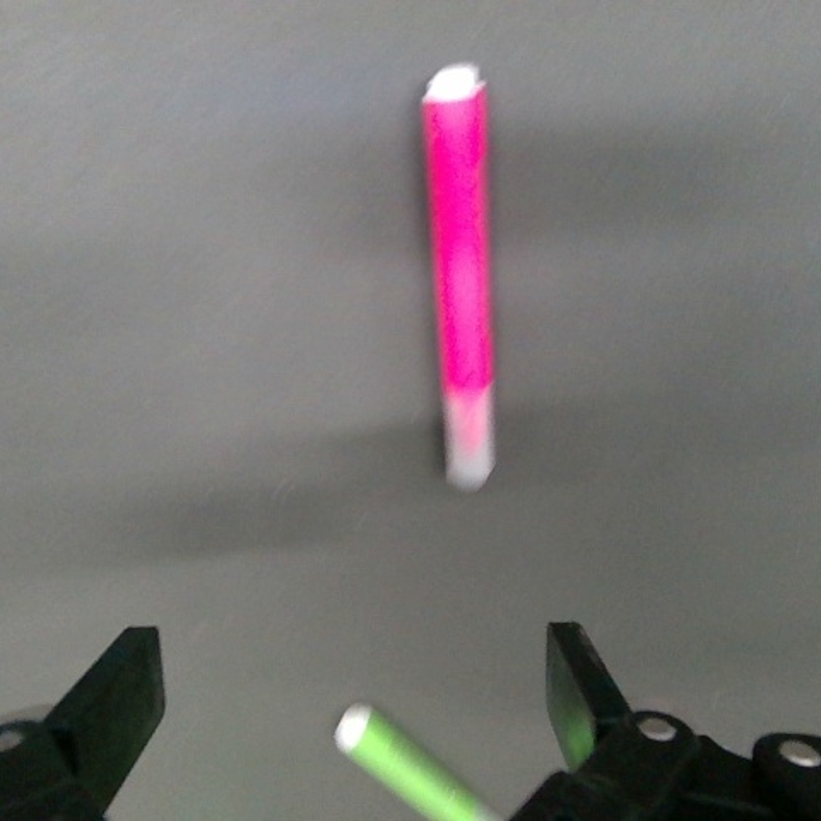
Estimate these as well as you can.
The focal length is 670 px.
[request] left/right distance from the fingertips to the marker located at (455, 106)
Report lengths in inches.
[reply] 1.0 right
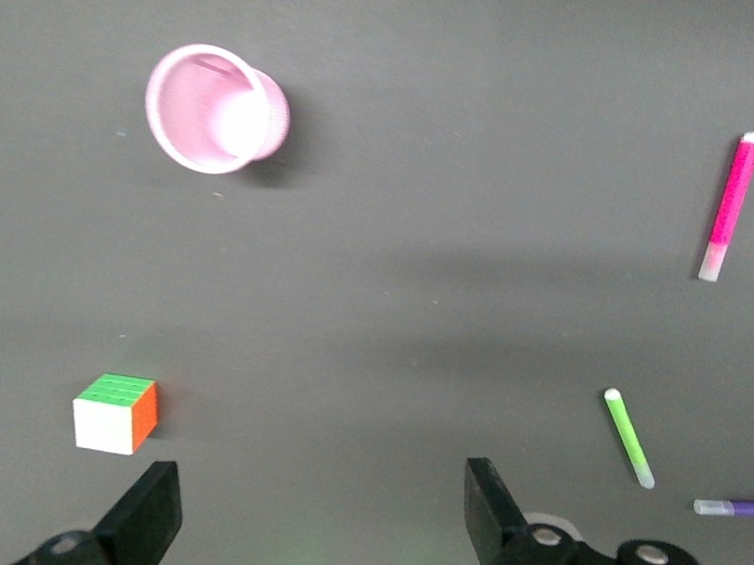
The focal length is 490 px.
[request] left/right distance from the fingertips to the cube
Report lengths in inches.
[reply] 9.4 left
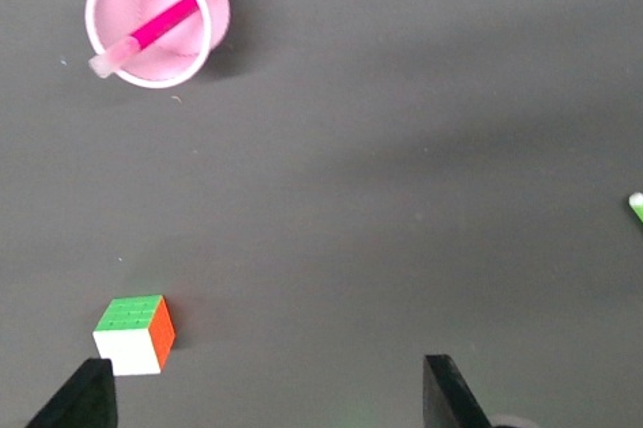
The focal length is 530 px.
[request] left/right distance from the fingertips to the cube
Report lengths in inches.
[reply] 6.5 left
